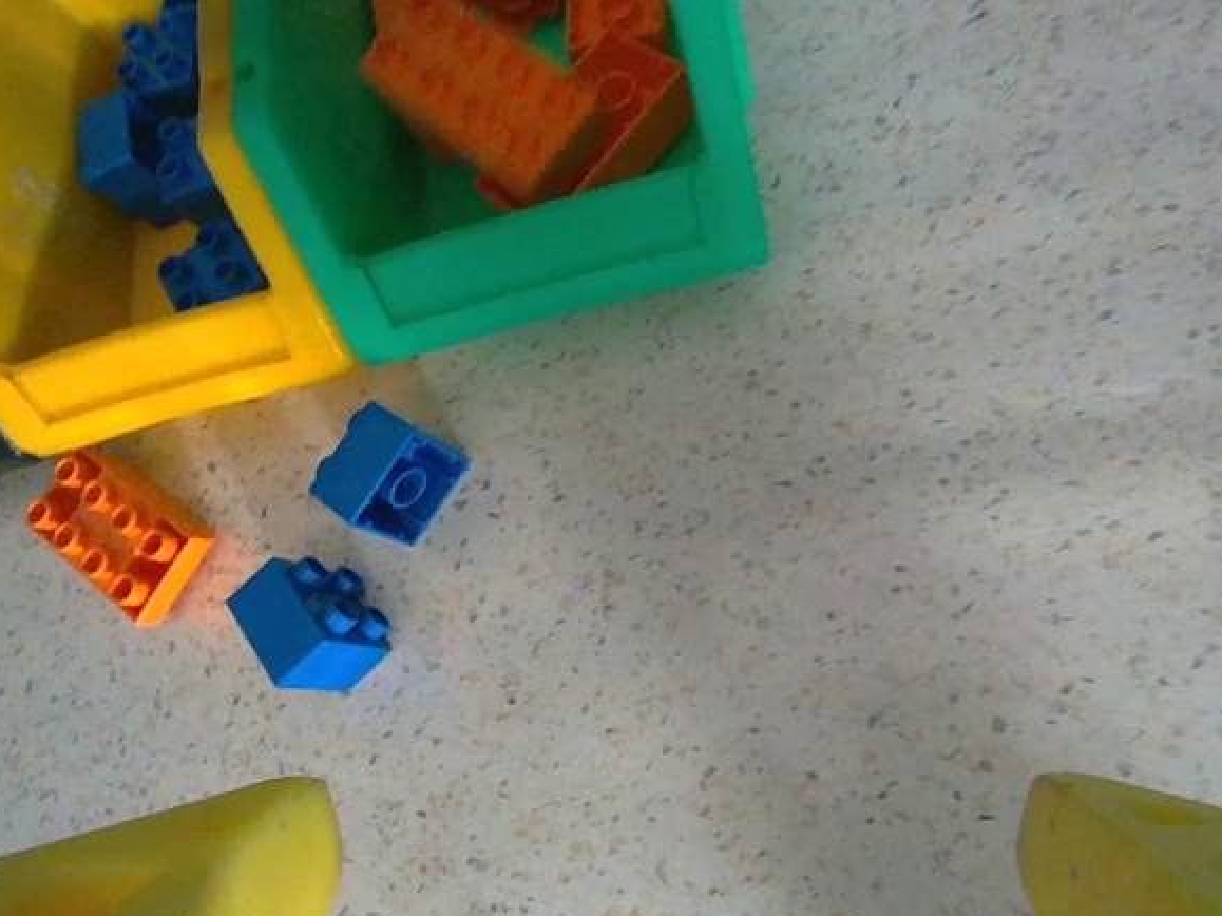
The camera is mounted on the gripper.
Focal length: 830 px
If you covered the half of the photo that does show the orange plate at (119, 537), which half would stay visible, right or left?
right

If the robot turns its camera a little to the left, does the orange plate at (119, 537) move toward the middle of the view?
yes

